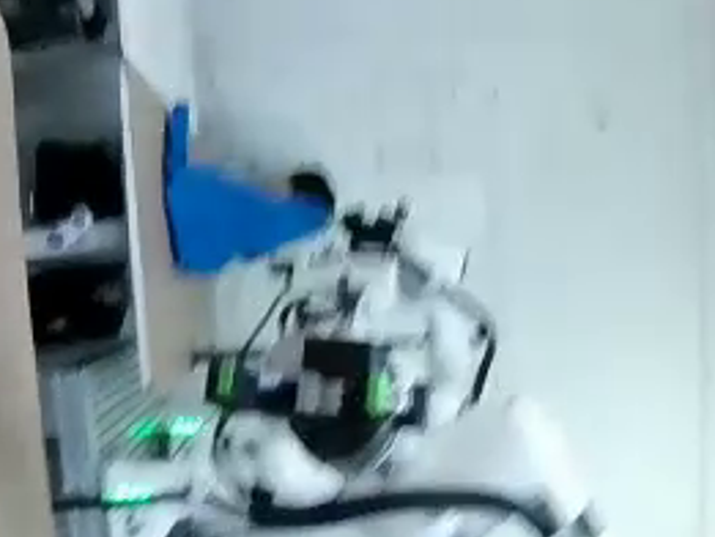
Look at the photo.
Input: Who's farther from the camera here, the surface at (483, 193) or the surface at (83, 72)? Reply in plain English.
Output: The surface at (483, 193), by depth.
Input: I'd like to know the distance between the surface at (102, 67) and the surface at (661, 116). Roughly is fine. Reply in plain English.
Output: Roughly 3.5 metres.
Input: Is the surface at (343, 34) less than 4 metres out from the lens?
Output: no
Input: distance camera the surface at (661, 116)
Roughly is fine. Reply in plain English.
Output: Close to 4.9 metres.
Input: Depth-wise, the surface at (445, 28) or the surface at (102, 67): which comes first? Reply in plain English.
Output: The surface at (102, 67) is in front.
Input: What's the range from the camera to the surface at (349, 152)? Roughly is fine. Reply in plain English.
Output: 4.8 metres from the camera.
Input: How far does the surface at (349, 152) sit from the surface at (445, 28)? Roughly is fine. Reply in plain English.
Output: approx 0.8 metres
